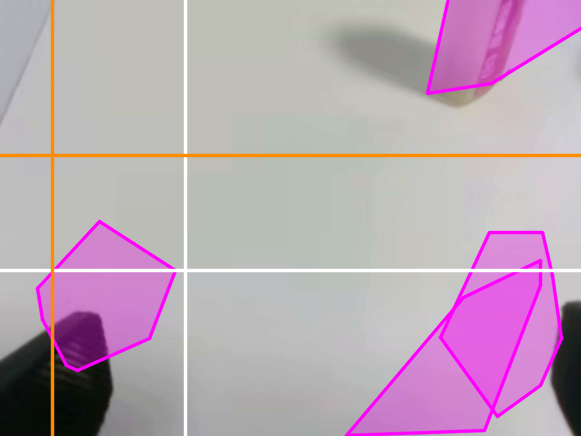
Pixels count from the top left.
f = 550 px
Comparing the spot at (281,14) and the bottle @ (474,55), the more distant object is the spot at (281,14).
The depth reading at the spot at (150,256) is 386 mm.
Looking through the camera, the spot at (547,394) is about 308 mm away.
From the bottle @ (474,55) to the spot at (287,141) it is 157 mm.
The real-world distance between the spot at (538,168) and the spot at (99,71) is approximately 399 mm.
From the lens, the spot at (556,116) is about 451 mm away.
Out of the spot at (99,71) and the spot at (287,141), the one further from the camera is the spot at (99,71).
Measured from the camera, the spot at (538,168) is 417 mm away.
